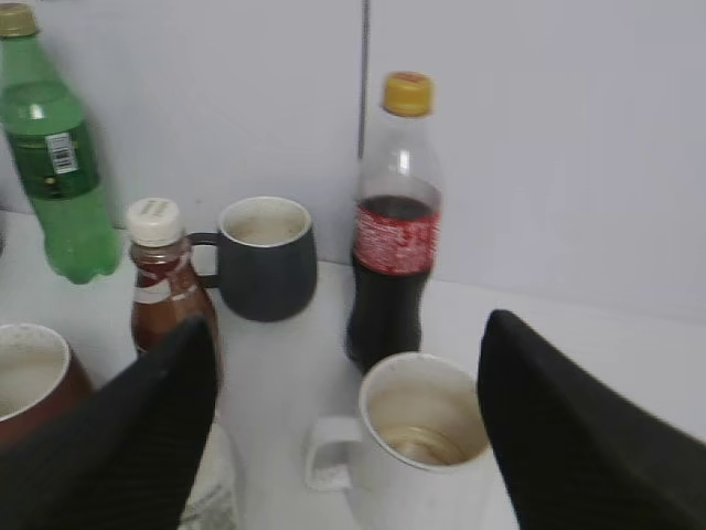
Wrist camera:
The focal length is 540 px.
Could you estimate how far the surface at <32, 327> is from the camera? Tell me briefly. About 34.4 centimeters.
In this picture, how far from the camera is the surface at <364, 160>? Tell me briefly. Maybe 48.1 centimeters.
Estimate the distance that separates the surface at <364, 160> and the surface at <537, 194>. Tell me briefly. Estimated: 15.1 centimeters.
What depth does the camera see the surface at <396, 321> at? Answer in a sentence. I'd say 38.8 centimeters.
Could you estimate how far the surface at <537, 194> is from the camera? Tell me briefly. 45.6 centimeters from the camera.
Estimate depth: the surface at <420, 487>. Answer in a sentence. I'd say 27.9 centimeters.
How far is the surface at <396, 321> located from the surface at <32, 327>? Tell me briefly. ~23.7 centimeters
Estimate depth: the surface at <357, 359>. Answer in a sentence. It's 41.7 centimeters away.
